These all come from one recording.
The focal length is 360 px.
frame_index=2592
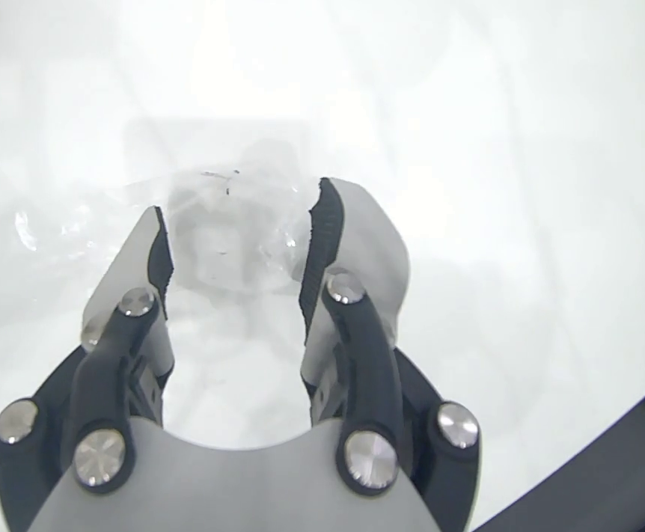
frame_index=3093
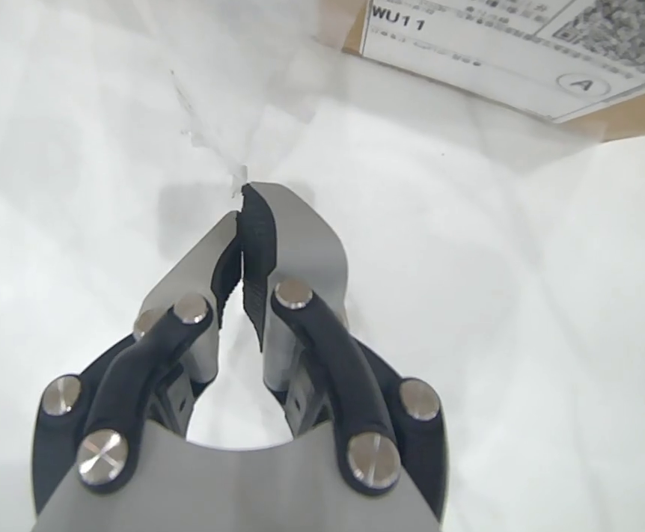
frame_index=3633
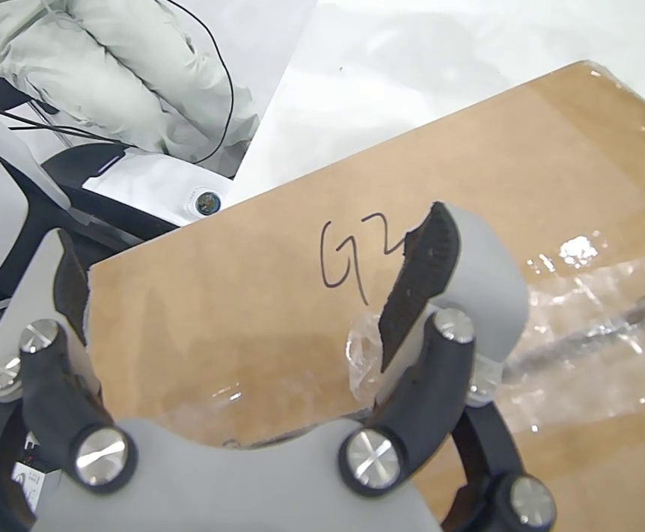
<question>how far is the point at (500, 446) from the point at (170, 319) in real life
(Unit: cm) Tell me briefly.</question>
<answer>Around 14.8 cm.</answer>
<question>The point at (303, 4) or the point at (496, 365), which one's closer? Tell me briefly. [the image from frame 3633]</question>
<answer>The point at (496, 365).</answer>
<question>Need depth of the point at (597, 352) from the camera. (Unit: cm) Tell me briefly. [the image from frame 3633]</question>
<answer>16.1 cm or so.</answer>
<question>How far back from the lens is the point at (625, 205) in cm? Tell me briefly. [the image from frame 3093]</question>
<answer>It's roughly 14.7 cm from the lens.</answer>
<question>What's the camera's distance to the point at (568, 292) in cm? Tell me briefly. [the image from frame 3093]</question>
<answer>Roughly 15.0 cm from the viewpoint.</answer>
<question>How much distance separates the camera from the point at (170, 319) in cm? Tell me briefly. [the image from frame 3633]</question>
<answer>Roughly 17.6 cm from the viewpoint.</answer>
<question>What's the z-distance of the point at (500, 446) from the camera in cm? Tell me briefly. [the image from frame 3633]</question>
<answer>Somewhere near 8.3 cm.</answer>
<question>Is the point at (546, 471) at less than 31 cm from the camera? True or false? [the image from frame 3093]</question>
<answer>True</answer>
